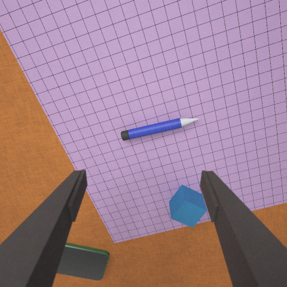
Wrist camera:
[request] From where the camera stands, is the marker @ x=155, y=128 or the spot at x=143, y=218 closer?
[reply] Pretty sure it's the marker @ x=155, y=128.
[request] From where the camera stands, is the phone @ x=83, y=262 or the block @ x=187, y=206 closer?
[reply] Pretty sure it's the block.
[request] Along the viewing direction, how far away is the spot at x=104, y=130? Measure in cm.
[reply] Around 32.3 cm.
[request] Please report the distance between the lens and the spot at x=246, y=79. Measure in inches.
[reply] About 11.4 in from the camera.
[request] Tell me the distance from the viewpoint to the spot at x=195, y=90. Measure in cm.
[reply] The camera is 29.8 cm from the spot at x=195, y=90.
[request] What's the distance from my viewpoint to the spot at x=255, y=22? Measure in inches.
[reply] The camera is 10.4 in from the spot at x=255, y=22.
